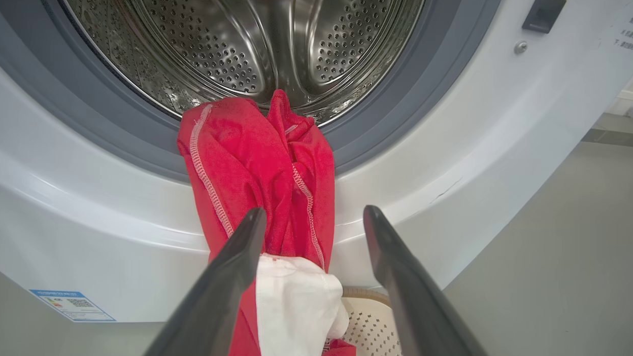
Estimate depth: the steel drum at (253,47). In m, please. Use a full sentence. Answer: The steel drum at (253,47) is at a depth of 0.446 meters.
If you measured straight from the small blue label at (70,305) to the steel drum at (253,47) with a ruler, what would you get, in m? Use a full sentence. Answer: From the small blue label at (70,305) to the steel drum at (253,47) it is 0.491 meters.
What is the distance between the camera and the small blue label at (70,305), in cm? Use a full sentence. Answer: The depth of the small blue label at (70,305) is 33.2 centimeters.
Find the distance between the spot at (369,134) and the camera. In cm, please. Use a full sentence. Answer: The distance from the camera to the spot at (369,134) is 20.7 centimeters.
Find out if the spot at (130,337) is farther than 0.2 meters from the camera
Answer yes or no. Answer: Yes.
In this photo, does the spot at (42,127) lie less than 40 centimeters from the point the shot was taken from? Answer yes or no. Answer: Yes.
